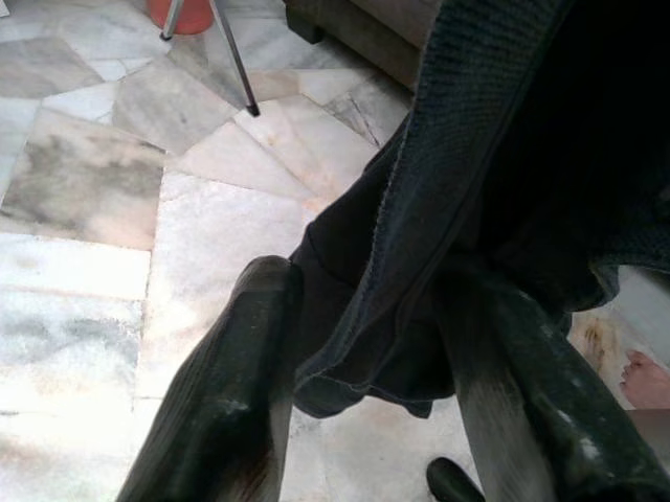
How much distance separates the camera from pixel [174, 64]?
It's 113.7 centimetres away.
What depth would a depth sensor at the camera report for pixel [21, 162]?
The depth is 88.8 centimetres.
In this picture, how far from the camera is pixel [188, 233]?
Approximately 86.9 centimetres.
What's the straight distance from pixel [188, 233] over to pixel [174, 64]?
55.8 centimetres
What is the depth value of pixel [190, 199]?
It's 91.2 centimetres away.
Give the depth of pixel [251, 215] relative to the camera.
Pixel [251, 215] sits about 91.9 centimetres away.
Estimate the camera's range to pixel [75, 378].
Roughly 68.9 centimetres from the viewpoint.
what is distance of pixel [164, 283] to the camera
Looks like 80.3 centimetres.
